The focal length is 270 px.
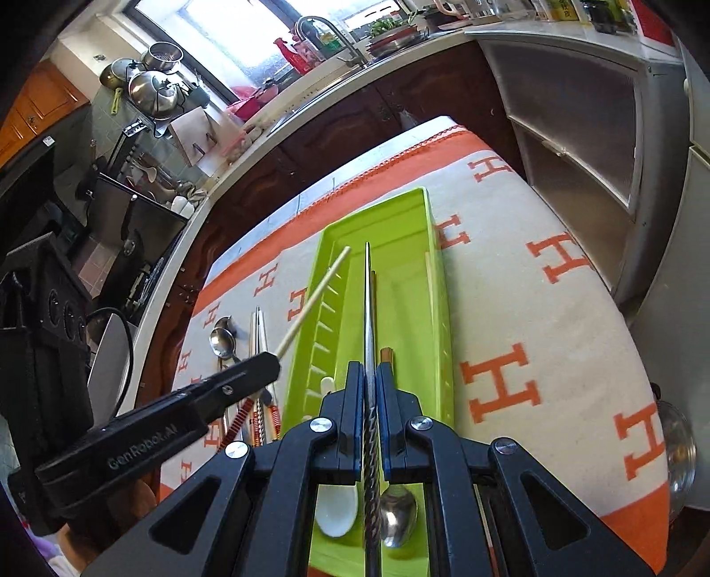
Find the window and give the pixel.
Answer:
[239,40]

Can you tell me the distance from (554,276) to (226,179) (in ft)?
3.370

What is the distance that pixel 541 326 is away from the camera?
159mm

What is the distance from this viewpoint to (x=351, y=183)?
1.347 feet

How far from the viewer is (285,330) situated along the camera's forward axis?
0.310 meters

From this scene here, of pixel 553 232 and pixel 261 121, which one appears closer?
pixel 553 232

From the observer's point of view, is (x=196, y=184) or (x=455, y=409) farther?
(x=196, y=184)

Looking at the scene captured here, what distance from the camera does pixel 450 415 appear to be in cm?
14.7

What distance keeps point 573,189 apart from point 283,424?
2.673 feet

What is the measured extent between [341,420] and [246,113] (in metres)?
1.570

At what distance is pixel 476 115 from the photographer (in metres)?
0.702

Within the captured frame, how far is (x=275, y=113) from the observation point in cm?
107.2

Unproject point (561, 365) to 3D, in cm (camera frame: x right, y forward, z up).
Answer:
(12.4, 13.9, -3.8)

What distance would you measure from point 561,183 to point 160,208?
1341 mm

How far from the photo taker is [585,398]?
0.391 ft

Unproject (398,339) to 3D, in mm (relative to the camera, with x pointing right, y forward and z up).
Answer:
(26, 218, -27)

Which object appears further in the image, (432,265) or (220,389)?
(432,265)

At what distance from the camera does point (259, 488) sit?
0.060 m
